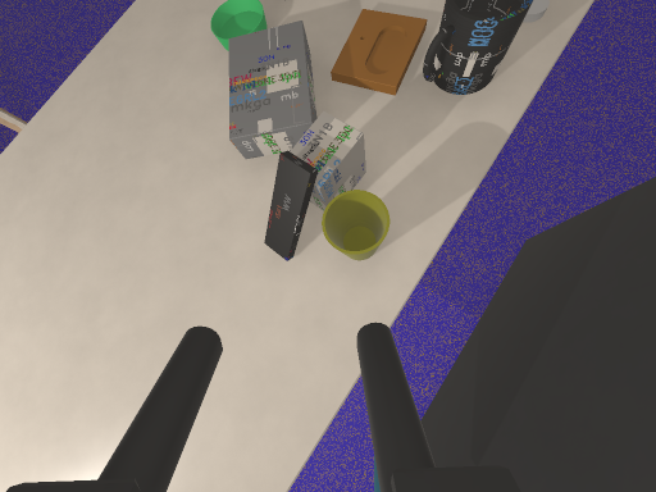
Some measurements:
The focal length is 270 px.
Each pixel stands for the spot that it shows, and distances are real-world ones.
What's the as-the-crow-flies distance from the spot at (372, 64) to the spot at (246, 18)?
24cm
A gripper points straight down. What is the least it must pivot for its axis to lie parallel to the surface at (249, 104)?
90 degrees
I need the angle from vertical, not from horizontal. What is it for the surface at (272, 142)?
0 degrees
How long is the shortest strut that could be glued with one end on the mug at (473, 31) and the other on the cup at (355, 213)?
19cm
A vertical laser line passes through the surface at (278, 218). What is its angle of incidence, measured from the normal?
49 degrees
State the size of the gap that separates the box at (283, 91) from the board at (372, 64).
3cm
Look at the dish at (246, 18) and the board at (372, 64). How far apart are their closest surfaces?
14cm
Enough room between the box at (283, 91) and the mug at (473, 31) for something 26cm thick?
no
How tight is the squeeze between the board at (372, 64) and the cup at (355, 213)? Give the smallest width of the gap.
19cm
